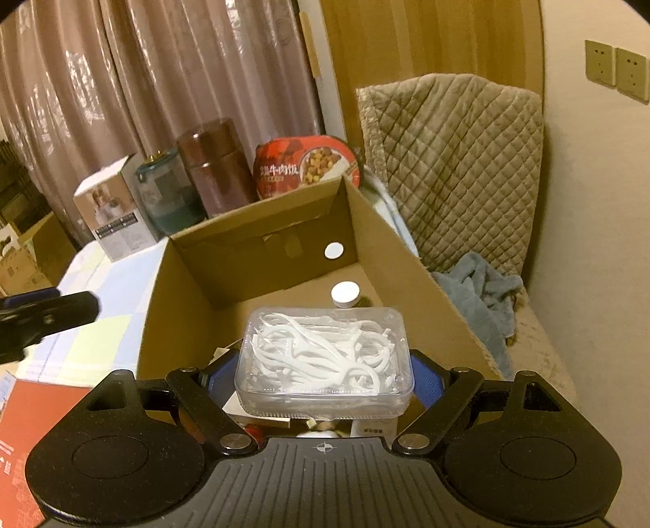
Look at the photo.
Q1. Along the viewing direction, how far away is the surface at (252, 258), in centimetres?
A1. ~36 cm

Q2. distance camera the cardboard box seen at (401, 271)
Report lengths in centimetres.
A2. ~25 cm

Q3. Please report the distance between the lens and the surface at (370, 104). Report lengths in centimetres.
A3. ~47 cm

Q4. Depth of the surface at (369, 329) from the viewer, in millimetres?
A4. ~135 mm

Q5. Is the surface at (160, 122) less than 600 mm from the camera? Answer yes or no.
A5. no

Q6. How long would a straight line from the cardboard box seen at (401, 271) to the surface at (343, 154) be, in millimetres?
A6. ~283 mm

